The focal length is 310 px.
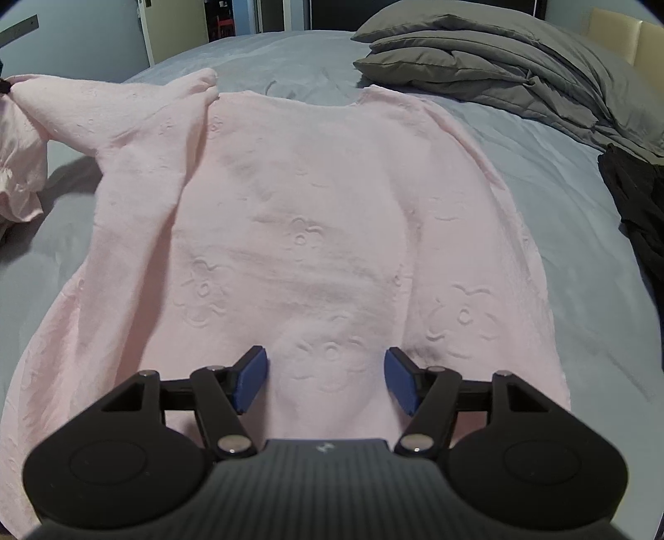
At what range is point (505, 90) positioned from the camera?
1.411 feet

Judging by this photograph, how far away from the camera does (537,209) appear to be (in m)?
0.261

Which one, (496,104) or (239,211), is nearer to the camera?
(239,211)

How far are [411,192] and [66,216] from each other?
1.161ft

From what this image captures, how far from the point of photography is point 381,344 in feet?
0.459

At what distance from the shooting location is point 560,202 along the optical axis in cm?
27.3

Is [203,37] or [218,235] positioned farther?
[203,37]

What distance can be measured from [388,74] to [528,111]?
27.8 centimetres

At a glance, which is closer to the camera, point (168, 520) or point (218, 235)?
point (168, 520)

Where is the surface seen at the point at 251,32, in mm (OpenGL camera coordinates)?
(-879, 2862, -2667)

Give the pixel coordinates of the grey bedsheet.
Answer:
[560, 187]

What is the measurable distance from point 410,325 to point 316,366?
1.89 inches

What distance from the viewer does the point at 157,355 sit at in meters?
0.141

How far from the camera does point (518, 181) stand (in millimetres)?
292

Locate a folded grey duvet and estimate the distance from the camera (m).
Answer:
(498, 62), 0.415 m

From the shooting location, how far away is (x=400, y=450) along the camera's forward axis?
0.055 metres

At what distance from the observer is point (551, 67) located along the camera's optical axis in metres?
0.391

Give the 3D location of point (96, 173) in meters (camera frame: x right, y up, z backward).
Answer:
(-0.297, 0.136, -0.299)

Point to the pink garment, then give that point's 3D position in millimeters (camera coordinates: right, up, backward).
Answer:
[324, 232], at (-2, 27, -174)

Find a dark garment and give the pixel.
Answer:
(635, 199)

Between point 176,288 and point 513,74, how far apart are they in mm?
647
